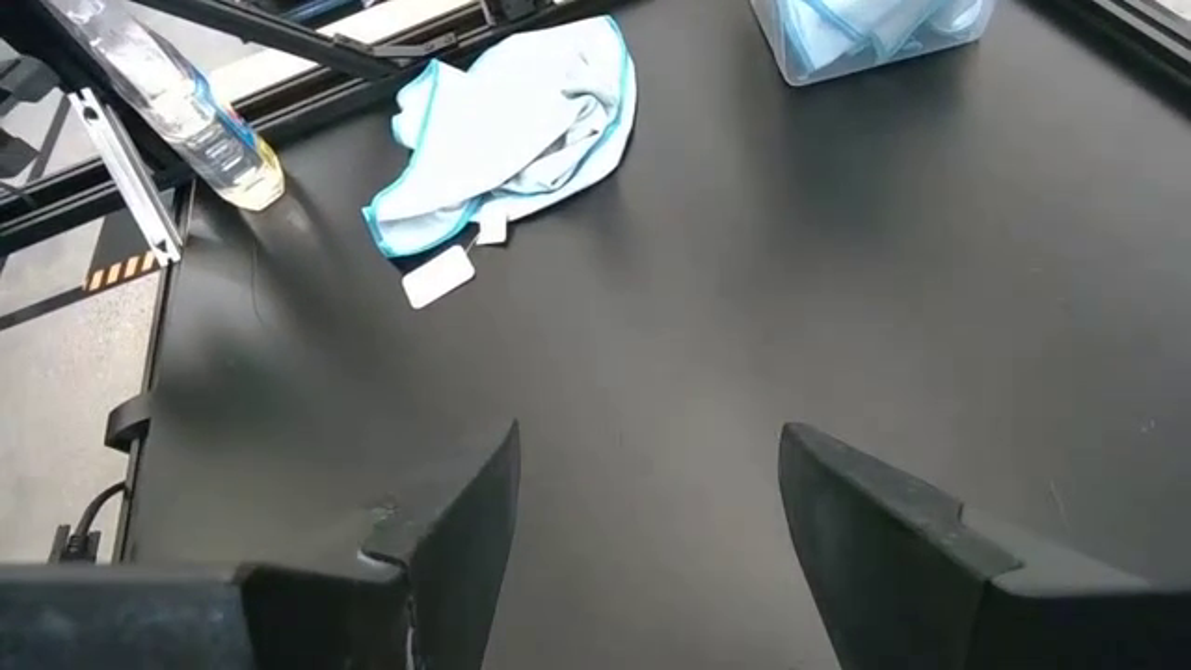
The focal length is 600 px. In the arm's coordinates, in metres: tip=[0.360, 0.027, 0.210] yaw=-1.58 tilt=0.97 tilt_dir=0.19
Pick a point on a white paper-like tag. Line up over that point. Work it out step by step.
White paper-like tag: at (449, 270)
Going straight down, the gripper lands at: (748, 616)
Error right in the picture ≈ -0.181 m
Error up in the picture ≈ 0.238 m
Picture right, in the arm's axes = (cos(yaw), sin(yaw)) = (cos(-1.58), sin(-1.58)) = (-0.009, -1.000)
Picture up, in the arm's axes = (-sin(yaw), cos(yaw)) = (1.000, -0.009)
Move = error right × picture right + error up × picture up = -0.181 × (-0.009, -1.000) + 0.238 × (1.000, -0.009) = (0.240, 0.179) m
Target = tip + move = (0.360, 0.027) + (0.240, 0.179) = (0.600, 0.206) m
Length of the move = √(0.240² + 0.179²) = 0.299 m
Lined up before moving (within 0.02 m)? 0.299 ≥ 0.02, so no
